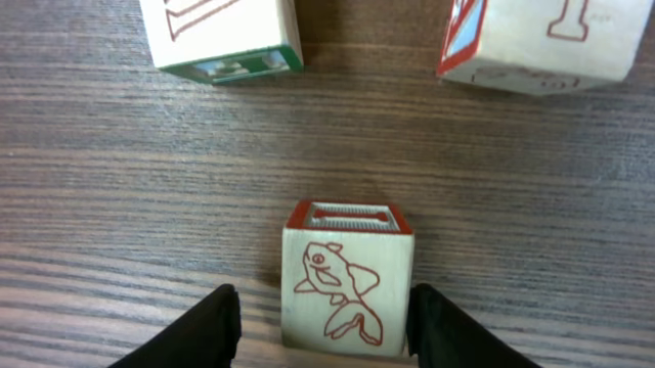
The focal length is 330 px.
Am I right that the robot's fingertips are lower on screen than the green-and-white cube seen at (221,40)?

Yes.

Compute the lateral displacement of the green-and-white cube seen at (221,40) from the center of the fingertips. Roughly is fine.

The lateral move that lines the hand up with the green-and-white cube seen at (221,40) is 2 centimetres to the left.

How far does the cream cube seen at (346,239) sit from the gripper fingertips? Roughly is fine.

The distance separating the cream cube seen at (346,239) from the fingertips is 3 centimetres.

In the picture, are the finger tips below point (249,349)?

No.

